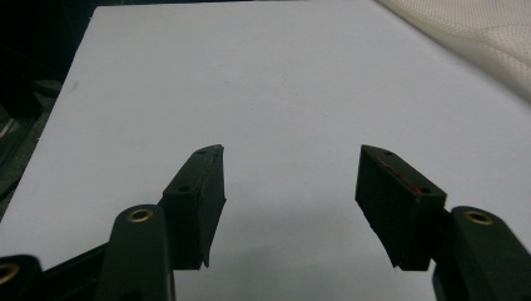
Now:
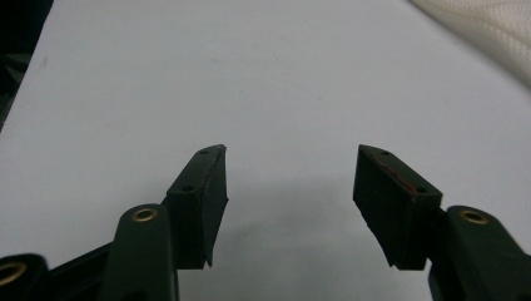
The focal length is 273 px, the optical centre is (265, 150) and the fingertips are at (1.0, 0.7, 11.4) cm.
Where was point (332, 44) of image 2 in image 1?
[338, 66]
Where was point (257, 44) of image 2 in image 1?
[266, 67]
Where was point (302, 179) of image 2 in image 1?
[307, 190]
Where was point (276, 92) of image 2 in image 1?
[282, 110]
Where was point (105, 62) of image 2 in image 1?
[127, 84]
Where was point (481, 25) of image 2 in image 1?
[482, 47]
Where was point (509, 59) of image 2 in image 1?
[510, 78]
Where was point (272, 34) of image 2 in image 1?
[280, 58]
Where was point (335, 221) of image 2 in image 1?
[339, 230]
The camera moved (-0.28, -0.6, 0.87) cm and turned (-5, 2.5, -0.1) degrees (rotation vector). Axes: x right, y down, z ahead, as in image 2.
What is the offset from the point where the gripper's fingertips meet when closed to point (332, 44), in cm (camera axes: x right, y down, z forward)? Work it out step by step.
Match in image 1: (338, 66)
Lens distortion: small
Corrected for the turn = (338, 66) rotated by (5, -2.5, 0.1) degrees = (328, 40)
Disparity in x = 328 − 332 = -4 px, too small to triangulate
Depth ≈ 22.3 cm
Right of the camera = (x − centre x) × depth ÷ focal length = (332 − 265) × 22.3 ÷ 273 = 5.5 cm
Down from the camera = (y − centre y) × depth ÷ focal length = (44 − 150) × 22.3 ÷ 273 = -8.7 cm
From the fingertips = (right, down, depth) − fingertips = (5.5, -8.7, 22.3) − (1.0, 0.7, 11.4) = (4.5, -9.4, 10.9) cm
Between the fingers? no
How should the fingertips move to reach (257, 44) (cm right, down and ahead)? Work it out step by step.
Match in image 1: (266, 67)
Lens distortion: small
Corrected for the turn = (266, 67) rotated by (5, -2.5, 0.1) degrees = (254, 40)
Disparity in y = 40 − 44 = -4 px, too small to triangulate
Depth ≈ 21.3 cm
Right of the camera = (x − centre x) × depth ÷ focal length = (257 − 265) × 21.3 ÷ 273 = -0.6 cm
Down from the camera = (y − centre y) × depth ÷ focal length = (44 − 150) × 21.3 ÷ 273 = -8.3 cm
From the fingertips = (right, down, depth) − fingertips = (-0.6, -8.3, 21.3) − (1.0, 0.7, 11.4) = (-1.6, -9.0, 9.9) cm
Between the fingers? no
